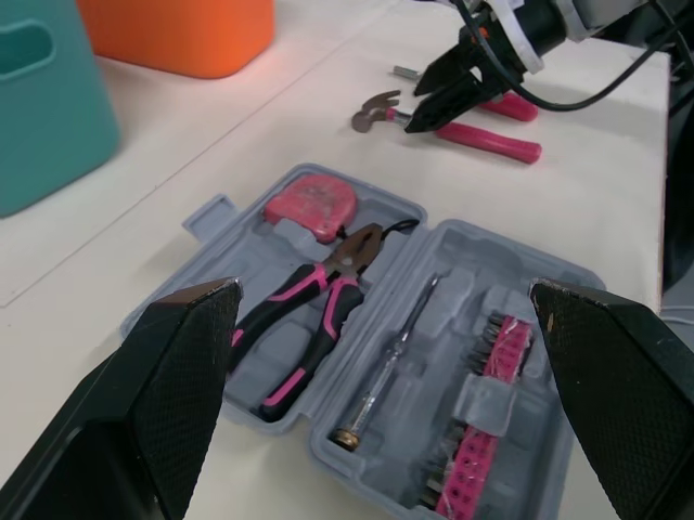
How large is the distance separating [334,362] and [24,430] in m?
0.173

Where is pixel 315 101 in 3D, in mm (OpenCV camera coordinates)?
(-38, -173, 466)

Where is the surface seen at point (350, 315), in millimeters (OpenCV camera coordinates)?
(1, 35, 265)

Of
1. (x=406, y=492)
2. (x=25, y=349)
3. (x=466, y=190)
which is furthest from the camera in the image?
(x=466, y=190)

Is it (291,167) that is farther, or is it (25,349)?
(291,167)

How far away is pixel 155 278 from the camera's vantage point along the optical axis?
0.976 ft

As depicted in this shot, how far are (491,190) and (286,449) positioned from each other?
0.891 feet

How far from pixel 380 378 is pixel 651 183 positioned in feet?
1.106

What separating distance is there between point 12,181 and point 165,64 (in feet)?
0.761

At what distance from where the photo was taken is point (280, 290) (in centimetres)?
27.4

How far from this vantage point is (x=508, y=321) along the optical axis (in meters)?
0.265

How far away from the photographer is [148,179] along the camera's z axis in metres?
0.372

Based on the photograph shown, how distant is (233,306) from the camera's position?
0.095 meters

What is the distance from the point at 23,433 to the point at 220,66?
399 millimetres

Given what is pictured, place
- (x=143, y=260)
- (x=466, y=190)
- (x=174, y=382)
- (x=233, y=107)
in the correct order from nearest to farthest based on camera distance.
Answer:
1. (x=174, y=382)
2. (x=143, y=260)
3. (x=466, y=190)
4. (x=233, y=107)

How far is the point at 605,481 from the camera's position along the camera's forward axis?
74mm

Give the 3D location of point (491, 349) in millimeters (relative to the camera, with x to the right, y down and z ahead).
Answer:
(85, 53, 253)

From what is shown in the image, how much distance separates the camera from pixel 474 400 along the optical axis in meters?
0.230

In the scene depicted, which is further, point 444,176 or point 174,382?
point 444,176

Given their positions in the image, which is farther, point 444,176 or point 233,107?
point 233,107

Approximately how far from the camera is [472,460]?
0.686ft

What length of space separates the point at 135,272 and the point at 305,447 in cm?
17.4

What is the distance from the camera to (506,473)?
214mm
